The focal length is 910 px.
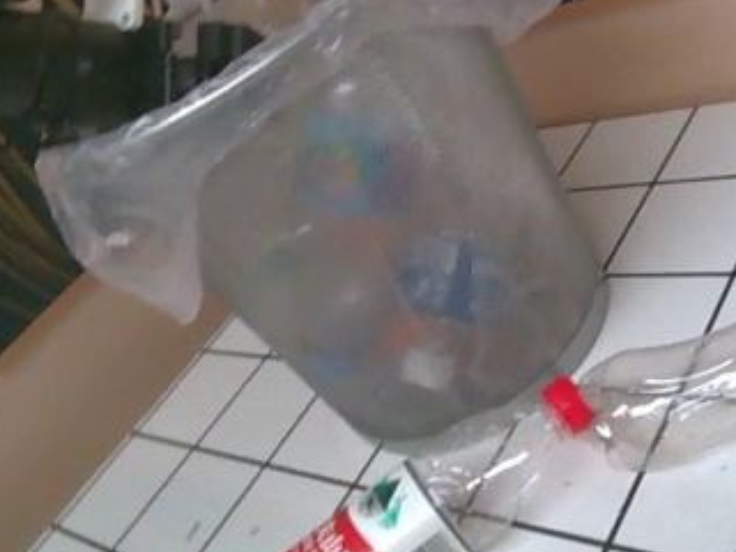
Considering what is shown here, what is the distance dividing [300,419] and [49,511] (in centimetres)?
30.8

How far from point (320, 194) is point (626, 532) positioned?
0.763 feet

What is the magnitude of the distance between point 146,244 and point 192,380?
400 millimetres

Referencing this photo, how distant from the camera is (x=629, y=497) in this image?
472 mm

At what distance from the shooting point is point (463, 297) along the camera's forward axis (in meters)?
0.517

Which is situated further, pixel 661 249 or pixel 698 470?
pixel 661 249

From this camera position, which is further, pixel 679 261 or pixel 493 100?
pixel 679 261

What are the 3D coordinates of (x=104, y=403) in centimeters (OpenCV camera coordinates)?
(-25.3, 12.3, 90.2)

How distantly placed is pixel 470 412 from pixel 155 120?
261 mm

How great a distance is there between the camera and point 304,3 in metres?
0.620

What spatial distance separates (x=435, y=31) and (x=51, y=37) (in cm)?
19.0

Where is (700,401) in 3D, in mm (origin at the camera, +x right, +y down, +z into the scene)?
(168, 63, 448)

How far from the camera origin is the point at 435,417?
0.565 meters

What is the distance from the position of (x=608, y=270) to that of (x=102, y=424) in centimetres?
52.4

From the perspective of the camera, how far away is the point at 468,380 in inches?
21.47

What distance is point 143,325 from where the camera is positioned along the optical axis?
932mm

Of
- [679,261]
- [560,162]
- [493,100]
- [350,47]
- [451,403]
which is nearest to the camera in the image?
[350,47]

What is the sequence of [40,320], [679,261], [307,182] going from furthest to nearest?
[40,320], [679,261], [307,182]

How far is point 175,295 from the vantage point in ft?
1.609

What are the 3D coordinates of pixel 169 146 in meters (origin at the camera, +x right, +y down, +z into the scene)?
(-0.092, -0.061, 0.431)

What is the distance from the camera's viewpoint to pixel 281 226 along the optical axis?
1.547 feet

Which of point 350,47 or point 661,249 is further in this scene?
point 661,249

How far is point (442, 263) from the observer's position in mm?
502
